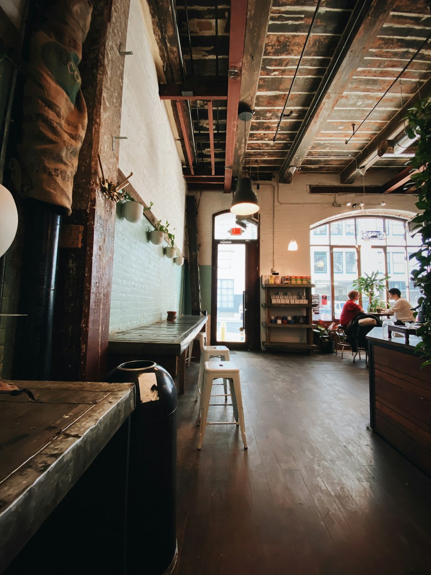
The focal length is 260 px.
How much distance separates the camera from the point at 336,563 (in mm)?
1165

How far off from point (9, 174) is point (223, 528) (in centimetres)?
205

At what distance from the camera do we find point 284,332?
6.59m

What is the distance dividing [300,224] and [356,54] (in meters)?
3.90

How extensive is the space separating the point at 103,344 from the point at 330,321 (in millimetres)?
7163

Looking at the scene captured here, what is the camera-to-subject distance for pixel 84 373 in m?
1.46

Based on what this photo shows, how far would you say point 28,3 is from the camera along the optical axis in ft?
4.41

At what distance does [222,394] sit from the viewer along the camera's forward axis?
338cm

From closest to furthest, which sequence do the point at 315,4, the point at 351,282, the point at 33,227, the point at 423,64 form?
the point at 33,227 → the point at 315,4 → the point at 423,64 → the point at 351,282

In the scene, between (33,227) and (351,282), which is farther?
(351,282)

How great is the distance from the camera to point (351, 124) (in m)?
5.13

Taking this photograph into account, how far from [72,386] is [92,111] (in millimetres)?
1586

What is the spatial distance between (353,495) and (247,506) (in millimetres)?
661

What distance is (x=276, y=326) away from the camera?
6.43 metres

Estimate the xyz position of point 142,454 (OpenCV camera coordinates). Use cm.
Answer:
(-30, 68, 106)

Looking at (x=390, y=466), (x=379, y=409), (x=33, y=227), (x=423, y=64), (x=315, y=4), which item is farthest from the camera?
(x=423, y=64)

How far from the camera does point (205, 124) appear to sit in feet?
16.5

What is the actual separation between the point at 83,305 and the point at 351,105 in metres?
5.54

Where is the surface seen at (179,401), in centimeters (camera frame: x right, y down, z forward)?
(-43, 135, 309)

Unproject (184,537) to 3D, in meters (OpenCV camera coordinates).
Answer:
(-0.15, 1.23, 1.29)

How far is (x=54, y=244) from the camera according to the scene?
1344 millimetres

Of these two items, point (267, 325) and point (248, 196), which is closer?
point (248, 196)

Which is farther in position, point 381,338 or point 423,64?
point 423,64
